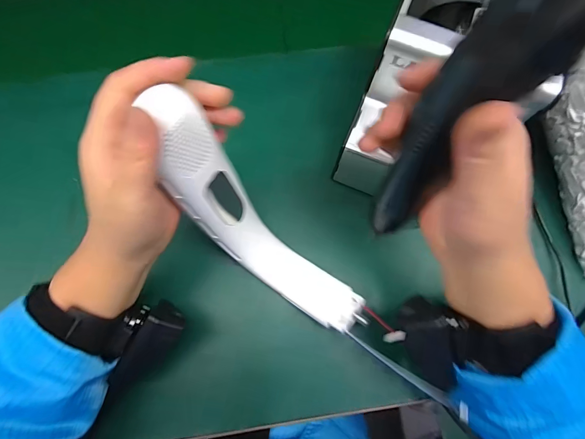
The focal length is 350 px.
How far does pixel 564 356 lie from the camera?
214 millimetres

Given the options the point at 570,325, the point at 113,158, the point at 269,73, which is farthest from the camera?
the point at 269,73

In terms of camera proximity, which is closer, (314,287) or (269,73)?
(314,287)

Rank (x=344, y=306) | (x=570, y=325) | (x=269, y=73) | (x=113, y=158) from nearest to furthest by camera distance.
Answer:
(x=113, y=158), (x=570, y=325), (x=344, y=306), (x=269, y=73)

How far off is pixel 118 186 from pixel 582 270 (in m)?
0.429

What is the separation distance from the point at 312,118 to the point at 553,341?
29.1cm

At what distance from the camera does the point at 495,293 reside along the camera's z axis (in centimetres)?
21.8

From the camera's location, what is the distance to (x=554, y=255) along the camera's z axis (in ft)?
1.176

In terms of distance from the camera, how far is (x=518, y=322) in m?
0.220

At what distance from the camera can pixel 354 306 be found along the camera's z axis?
30.3cm

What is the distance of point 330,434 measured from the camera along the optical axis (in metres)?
0.479

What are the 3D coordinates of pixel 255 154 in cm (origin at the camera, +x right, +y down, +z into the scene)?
(-4.1, -7.3, 38.8)

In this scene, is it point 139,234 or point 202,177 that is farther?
point 202,177

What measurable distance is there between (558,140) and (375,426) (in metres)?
0.902

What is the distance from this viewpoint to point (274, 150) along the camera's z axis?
38.8 centimetres

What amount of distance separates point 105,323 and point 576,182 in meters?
0.436

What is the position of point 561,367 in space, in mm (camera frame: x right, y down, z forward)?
(167, 92, 215)

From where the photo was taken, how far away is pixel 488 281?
0.217 metres

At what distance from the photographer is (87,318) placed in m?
0.238

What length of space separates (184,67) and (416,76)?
0.441 feet

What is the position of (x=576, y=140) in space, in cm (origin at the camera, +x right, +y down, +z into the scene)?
(27.0, -7.5, 33.0)

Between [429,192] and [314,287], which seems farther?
[314,287]

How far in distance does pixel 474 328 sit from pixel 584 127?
233 millimetres
